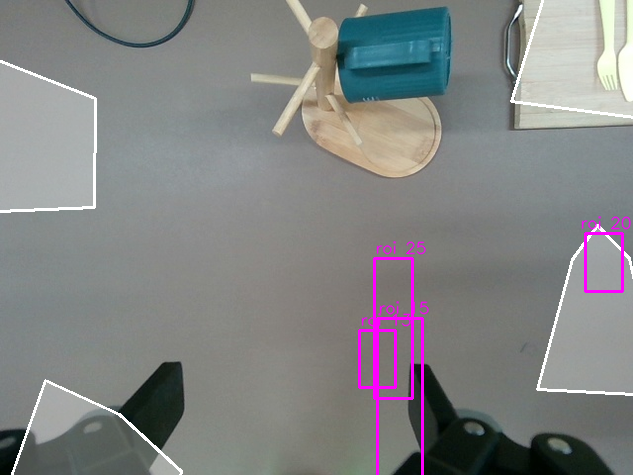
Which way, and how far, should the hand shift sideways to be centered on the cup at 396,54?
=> right 7.5 cm
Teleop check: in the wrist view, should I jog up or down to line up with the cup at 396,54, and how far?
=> up 20.7 cm
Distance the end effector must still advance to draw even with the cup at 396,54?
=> 18.1 cm
